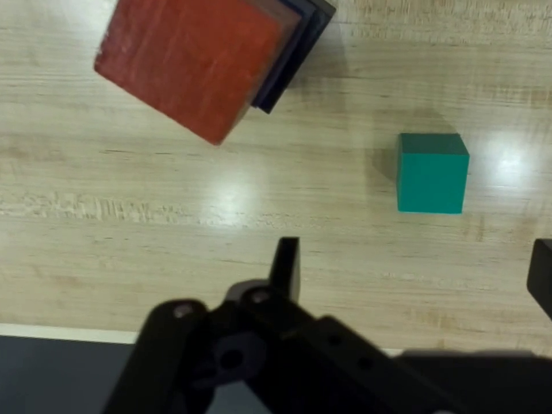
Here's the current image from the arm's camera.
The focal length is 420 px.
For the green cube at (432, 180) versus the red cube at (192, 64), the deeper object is the green cube.
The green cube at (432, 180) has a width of 5 centimetres.
